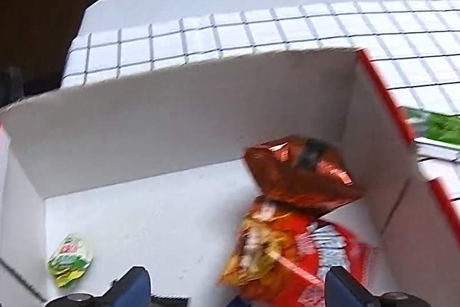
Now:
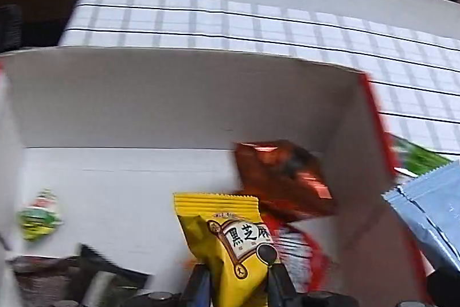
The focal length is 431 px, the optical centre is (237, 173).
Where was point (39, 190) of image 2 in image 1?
[64, 237]
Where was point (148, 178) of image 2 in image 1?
[170, 203]
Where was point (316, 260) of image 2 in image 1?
[353, 249]
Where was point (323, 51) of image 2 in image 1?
[319, 41]
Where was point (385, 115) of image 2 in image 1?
[394, 90]
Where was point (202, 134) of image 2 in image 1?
[214, 148]
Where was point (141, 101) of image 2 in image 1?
[146, 127]
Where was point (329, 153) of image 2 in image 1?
[346, 139]
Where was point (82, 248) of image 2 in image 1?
[115, 284]
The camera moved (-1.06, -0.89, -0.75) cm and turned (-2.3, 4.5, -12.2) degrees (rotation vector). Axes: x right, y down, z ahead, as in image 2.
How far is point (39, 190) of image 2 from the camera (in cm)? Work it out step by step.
Same point in image 1: (64, 237)
Lens distortion: too large to triangulate
Estimated depth ~ 33.0 cm
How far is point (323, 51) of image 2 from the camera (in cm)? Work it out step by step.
Same point in image 1: (319, 41)
Lens distortion: too large to triangulate
Estimated depth ~ 48.5 cm
